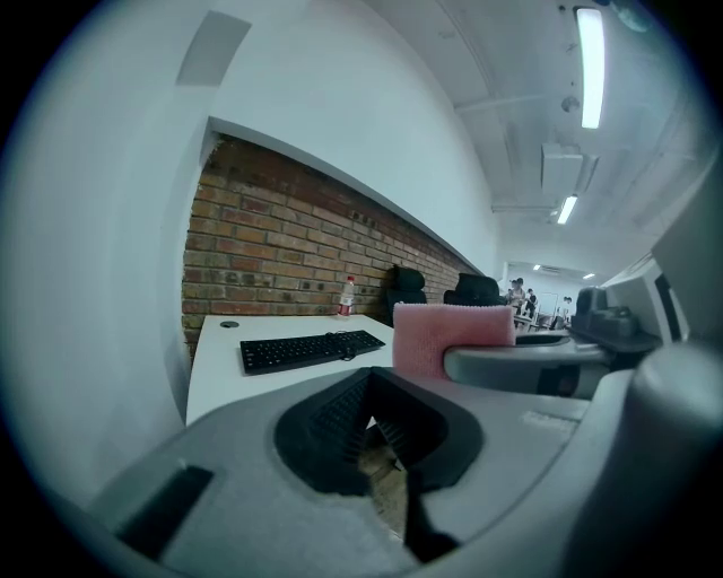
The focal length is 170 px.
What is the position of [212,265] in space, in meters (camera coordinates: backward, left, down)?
(-0.508, 0.568, -0.081)

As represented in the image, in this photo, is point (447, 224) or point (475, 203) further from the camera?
point (475, 203)

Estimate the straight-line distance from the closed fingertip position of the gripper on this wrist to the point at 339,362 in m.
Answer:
0.391

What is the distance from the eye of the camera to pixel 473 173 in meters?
1.775

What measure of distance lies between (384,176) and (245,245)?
0.735 metres

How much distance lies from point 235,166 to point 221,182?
0.083 meters

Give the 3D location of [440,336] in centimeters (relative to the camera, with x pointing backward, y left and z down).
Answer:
(-12.1, -5.6, 3.8)

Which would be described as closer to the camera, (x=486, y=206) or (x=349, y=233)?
(x=349, y=233)

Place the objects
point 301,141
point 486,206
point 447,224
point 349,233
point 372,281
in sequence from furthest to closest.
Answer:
point 486,206
point 447,224
point 372,281
point 349,233
point 301,141

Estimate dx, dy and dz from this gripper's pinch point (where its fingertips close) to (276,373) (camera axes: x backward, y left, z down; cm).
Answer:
(-23.6, 21.6, 14.6)

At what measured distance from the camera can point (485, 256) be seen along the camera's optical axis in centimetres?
255.0

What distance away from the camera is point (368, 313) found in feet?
3.589

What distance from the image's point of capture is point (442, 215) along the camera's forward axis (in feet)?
4.192

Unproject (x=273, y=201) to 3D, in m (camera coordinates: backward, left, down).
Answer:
(-0.615, 0.381, -0.358)

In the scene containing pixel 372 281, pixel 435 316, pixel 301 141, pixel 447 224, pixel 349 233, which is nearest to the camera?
pixel 435 316

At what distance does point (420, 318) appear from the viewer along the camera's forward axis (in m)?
0.129

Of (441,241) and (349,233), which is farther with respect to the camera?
(441,241)

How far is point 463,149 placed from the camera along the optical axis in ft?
4.875

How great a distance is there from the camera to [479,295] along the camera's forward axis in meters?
1.061

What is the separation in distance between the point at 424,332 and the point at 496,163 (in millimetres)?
3150

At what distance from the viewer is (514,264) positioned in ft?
11.417

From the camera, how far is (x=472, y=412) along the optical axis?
47 mm

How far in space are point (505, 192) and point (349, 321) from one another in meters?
3.610

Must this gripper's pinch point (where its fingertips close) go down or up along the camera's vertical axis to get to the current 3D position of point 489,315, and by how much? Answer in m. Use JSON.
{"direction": "up", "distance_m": 0.033}

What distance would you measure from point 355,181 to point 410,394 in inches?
33.05

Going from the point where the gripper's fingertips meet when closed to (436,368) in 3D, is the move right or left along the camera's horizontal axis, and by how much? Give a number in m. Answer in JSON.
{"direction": "right", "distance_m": 0.046}

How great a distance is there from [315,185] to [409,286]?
82.0 cm
